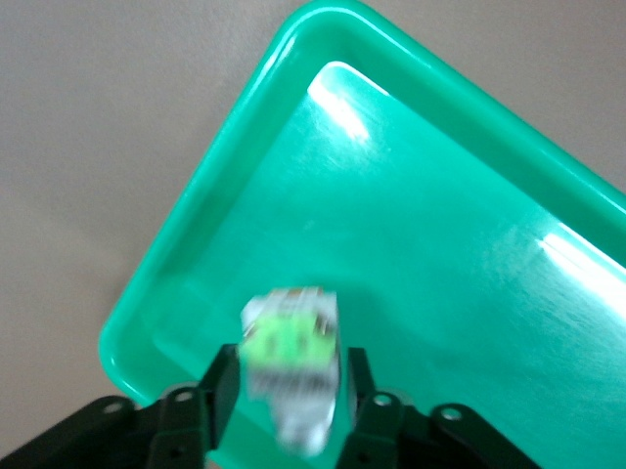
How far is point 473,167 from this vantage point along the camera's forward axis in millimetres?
194

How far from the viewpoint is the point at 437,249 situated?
0.20 m

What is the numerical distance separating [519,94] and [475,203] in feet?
0.18

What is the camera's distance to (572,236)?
0.632ft

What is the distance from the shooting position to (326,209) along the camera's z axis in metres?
0.21

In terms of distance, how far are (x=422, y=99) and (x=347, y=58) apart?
0.04m

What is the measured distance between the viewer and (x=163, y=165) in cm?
22.2

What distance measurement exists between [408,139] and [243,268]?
0.12 meters

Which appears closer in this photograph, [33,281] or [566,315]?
[566,315]

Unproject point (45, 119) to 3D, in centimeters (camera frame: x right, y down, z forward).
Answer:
(-16.5, -7.3, 22.9)

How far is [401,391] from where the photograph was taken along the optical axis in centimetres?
22.6

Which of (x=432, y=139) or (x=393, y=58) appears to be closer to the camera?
(x=393, y=58)

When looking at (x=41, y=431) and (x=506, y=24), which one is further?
(x=41, y=431)

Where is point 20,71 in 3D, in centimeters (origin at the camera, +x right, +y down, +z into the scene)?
(-17.7, -10.0, 22.5)

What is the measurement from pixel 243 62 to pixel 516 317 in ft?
0.67

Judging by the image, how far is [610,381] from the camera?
205 millimetres

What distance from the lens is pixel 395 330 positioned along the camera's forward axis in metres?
0.22

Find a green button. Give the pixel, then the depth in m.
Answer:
[291,363], 0.139 m
